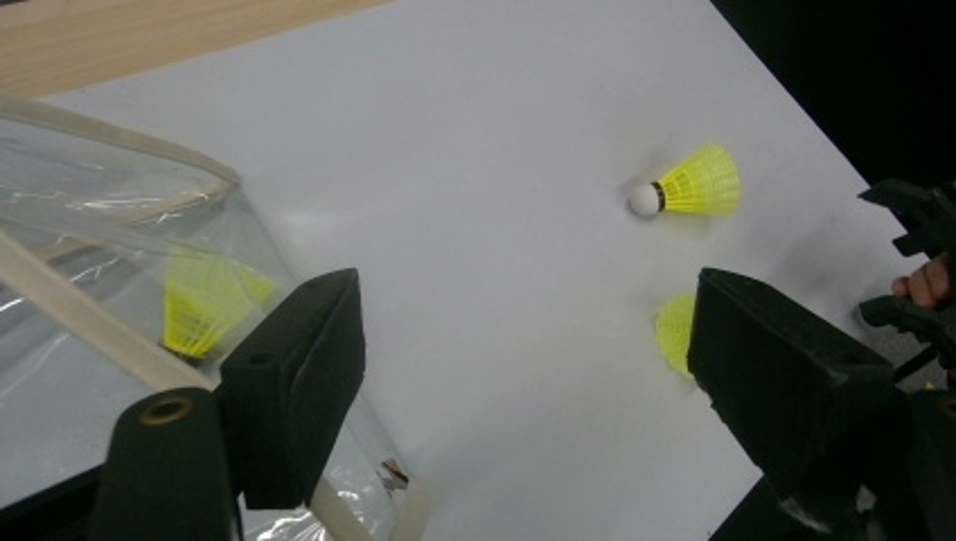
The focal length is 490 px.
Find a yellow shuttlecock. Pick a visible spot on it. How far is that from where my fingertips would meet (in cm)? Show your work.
Where the fingertips would meet: at (520, 303), depth ≈ 11.4 cm
Yellow shuttlecock: at (675, 314), depth ≈ 39.0 cm
Ahead = object depth - fingertip depth = 39.0 - 11.4 = 27.6 cm
Right of the fingertips ≈ 14.7 cm
Down from the fingertips ≈ 2.7 cm
Straight-line distance = sqrt(ahead^2 + right^2 + down^2) = sqrt(27.6^2 + 14.7^2 + 2.7^2) = 31.4 cm
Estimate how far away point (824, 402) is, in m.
0.067
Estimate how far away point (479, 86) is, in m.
0.422
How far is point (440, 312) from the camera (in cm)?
34.8
